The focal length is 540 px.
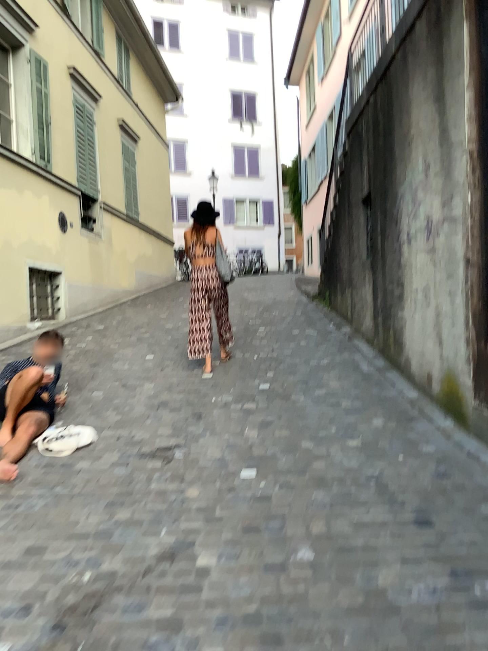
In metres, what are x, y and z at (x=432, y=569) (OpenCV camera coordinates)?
(0.77, 1.02, 2.19)

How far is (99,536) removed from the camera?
2418 millimetres

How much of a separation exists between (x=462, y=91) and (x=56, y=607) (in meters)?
3.48

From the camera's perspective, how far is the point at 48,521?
256 centimetres

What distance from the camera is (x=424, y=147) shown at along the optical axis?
13.7 ft

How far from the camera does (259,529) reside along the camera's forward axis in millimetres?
2494

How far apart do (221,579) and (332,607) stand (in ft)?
1.45

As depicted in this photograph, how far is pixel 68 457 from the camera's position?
3.29 metres

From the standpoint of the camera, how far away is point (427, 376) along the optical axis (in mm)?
4102

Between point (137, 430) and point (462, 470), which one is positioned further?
point (137, 430)

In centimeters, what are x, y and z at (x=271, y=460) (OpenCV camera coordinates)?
(18, 86, 328)

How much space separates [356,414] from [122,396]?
1885mm

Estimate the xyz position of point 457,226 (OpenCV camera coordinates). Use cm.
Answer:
(141, -61, 356)

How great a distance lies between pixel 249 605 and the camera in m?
1.98

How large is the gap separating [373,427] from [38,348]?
257 centimetres

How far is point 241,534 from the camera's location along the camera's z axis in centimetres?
245

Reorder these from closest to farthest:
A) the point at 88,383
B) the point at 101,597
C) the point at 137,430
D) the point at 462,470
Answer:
the point at 101,597
the point at 462,470
the point at 137,430
the point at 88,383

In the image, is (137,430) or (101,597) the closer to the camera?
(101,597)

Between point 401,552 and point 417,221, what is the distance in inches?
109

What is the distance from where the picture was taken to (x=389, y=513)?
2.65 meters

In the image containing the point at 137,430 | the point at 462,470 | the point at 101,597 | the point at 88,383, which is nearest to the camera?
the point at 101,597

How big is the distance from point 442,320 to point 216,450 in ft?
5.98

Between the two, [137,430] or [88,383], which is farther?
[88,383]
